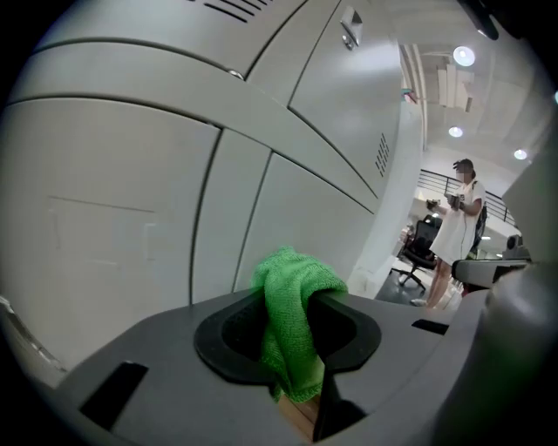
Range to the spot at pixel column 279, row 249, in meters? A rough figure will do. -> Estimated at 0.11 m.
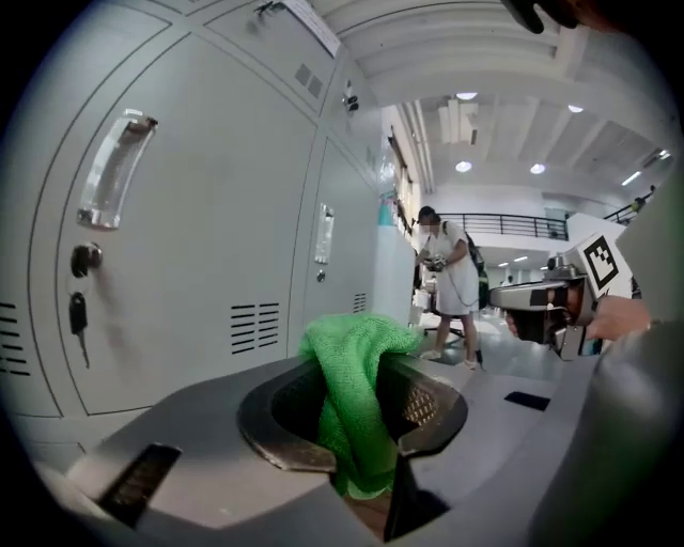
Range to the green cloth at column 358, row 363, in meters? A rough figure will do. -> Estimated at 0.08 m.
